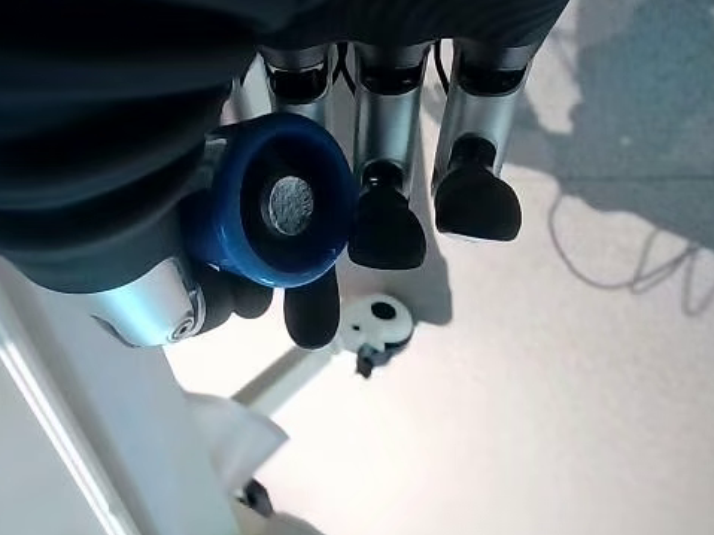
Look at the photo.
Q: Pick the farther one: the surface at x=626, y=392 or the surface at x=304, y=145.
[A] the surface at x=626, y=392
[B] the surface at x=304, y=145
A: [A]
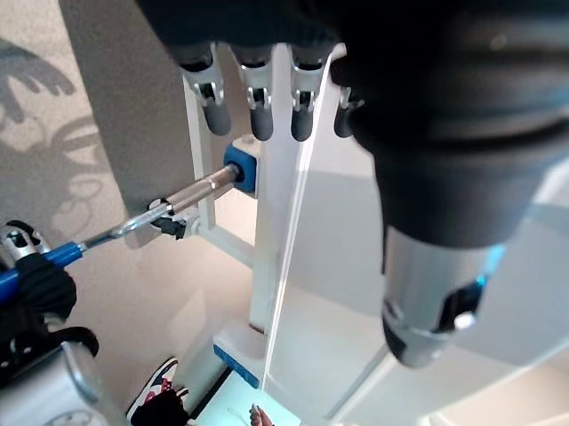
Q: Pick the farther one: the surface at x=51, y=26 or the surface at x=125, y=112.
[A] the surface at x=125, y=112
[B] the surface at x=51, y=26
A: [A]
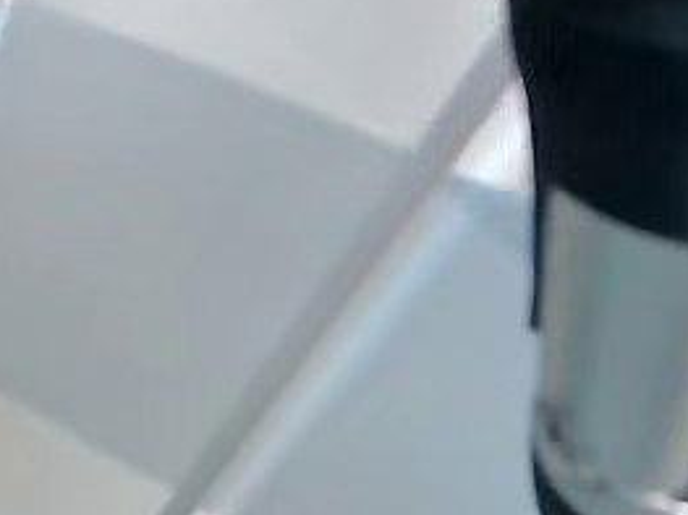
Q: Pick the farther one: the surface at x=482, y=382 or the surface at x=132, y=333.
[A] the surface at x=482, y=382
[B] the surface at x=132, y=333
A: [B]
